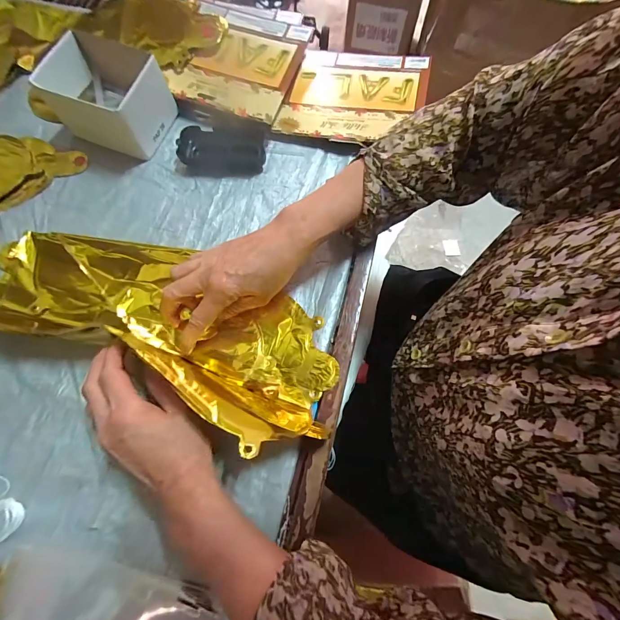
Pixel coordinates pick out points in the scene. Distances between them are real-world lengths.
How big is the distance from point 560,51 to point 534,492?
0.31 meters

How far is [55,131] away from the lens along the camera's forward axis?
45.5cm

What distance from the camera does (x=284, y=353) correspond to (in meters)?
0.36

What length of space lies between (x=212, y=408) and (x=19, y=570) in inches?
9.09

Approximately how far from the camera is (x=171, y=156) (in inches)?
17.55

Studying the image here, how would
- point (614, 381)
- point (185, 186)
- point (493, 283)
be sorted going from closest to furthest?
1. point (614, 381)
2. point (493, 283)
3. point (185, 186)

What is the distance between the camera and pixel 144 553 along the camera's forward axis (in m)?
0.30

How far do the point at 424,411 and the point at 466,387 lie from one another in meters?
0.07

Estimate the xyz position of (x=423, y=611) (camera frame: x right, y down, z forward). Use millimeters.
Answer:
(82, 217, 240)

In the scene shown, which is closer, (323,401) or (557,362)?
(557,362)

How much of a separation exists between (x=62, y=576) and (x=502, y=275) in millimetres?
447

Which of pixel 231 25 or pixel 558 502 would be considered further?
pixel 231 25

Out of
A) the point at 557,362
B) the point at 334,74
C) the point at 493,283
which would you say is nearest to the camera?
the point at 557,362

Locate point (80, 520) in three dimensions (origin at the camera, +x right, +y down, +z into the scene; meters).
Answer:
(-0.211, 0.194, 0.307)

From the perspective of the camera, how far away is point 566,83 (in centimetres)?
24.0

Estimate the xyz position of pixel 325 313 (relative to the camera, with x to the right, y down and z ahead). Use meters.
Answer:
(0.017, 0.004, 0.366)

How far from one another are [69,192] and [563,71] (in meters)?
0.53

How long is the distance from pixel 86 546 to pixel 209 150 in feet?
1.46

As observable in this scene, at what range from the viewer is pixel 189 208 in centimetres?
42.0

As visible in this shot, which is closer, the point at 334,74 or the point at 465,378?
the point at 465,378

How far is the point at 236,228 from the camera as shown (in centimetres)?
41.2

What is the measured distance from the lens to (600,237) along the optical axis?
20.3 cm

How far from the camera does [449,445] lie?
260 mm
